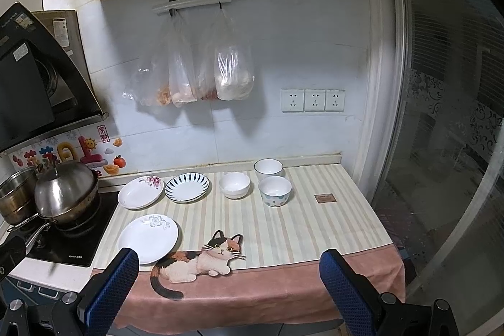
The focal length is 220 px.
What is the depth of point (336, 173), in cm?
85.2
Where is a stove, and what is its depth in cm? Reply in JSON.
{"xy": [72, 245], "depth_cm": 66.1}
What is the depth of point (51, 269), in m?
0.573
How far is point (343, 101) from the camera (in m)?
0.742
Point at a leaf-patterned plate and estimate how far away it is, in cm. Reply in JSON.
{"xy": [188, 186], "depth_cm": 88.2}
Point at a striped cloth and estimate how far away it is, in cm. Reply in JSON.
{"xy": [294, 232], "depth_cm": 65.0}
